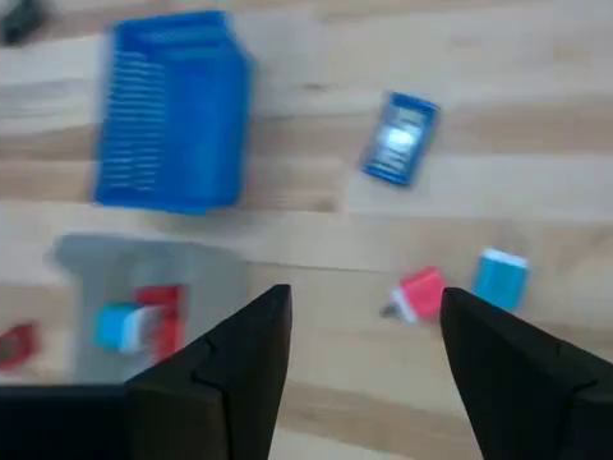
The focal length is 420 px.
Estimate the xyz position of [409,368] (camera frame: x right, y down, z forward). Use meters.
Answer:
(0.076, 0.102, 0.300)

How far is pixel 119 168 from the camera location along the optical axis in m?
0.363

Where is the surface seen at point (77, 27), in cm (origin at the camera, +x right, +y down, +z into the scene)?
(-24.5, -21.7, 45.4)

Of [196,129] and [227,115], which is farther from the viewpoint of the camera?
[196,129]

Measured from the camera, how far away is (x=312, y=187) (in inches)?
13.31

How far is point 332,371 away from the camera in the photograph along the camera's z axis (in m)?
0.323

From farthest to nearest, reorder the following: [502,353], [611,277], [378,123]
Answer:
[378,123] → [611,277] → [502,353]

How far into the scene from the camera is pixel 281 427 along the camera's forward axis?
337mm

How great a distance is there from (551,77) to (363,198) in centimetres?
15.5

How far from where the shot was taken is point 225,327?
7.9 cm

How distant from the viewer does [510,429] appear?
0.233 feet

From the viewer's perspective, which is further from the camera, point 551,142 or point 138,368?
point 138,368

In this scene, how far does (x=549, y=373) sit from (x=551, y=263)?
24.3 cm

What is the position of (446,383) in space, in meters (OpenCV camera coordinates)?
(0.100, 0.110, 0.289)

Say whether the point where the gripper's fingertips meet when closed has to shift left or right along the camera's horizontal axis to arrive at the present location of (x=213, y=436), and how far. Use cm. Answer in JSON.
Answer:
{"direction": "left", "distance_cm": 2.9}

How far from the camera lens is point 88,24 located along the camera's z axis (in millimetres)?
447

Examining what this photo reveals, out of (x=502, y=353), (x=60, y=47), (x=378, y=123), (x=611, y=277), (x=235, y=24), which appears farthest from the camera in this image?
(x=60, y=47)

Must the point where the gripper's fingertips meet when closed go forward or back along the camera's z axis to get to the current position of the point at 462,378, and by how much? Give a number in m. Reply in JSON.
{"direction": "back", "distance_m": 0.018}

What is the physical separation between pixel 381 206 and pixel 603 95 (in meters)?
0.165

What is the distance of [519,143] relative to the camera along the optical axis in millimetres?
279

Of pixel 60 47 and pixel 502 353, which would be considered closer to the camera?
pixel 502 353

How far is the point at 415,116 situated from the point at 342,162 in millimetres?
67

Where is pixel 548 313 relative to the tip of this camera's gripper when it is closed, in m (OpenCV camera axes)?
(0.146, 0.037, 0.158)

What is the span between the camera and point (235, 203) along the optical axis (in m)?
0.365

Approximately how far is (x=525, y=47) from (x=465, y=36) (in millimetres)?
43

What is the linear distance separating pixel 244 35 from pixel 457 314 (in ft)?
1.151

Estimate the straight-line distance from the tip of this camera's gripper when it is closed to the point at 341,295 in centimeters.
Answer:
21.8
